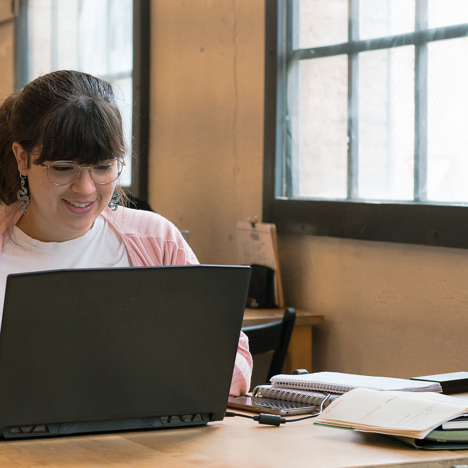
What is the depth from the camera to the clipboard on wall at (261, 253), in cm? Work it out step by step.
Edges: (267, 223), (277, 307)
True size across the line of sight: about 28.4 cm
Size in pixels = sqrt((277 - 267)^2 + (307 - 223)^2) = 85 px
Focal length: about 860 px
Distance from the camera = focal length * true size / size in pixels = 860 * 28.4 / 85 = 287.3 cm
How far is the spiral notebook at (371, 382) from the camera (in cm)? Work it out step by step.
Edges: (273, 376), (436, 391)
True size across the line of sight: about 30.8 cm
Size in pixels = sqrt((436 - 273)^2 + (391 - 376)^2) = 164 px
Distance from the camera = focal length * true size / size in pixels = 860 * 30.8 / 164 = 161.5 cm
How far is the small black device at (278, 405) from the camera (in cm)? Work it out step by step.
Edges: (228, 400), (317, 411)
True size across the line of sight: about 16.0 cm
Size in pixels = sqrt((317 - 228)^2 + (411 - 400)^2) = 90 px
Distance from the camera = focal length * true size / size in pixels = 860 * 16.0 / 90 = 152.9 cm
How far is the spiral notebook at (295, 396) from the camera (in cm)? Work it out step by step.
Edges: (254, 388), (333, 400)
True size across the line of sight: about 14.8 cm
Size in pixels = sqrt((333 - 254)^2 + (400 - 388)^2) = 80 px
Distance from the camera = focal length * true size / size in pixels = 860 * 14.8 / 80 = 159.1 cm
